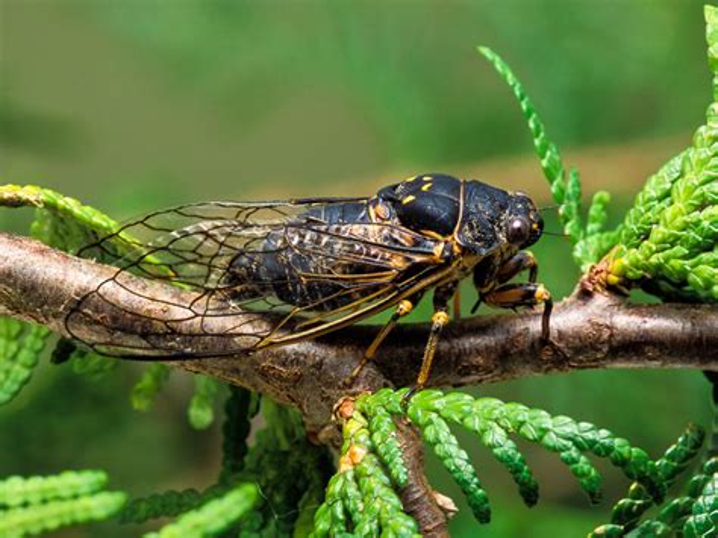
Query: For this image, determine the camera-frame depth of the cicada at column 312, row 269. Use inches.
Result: 4.3
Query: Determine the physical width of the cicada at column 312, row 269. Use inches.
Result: 0.5
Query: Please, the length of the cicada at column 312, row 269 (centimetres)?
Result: 3.4
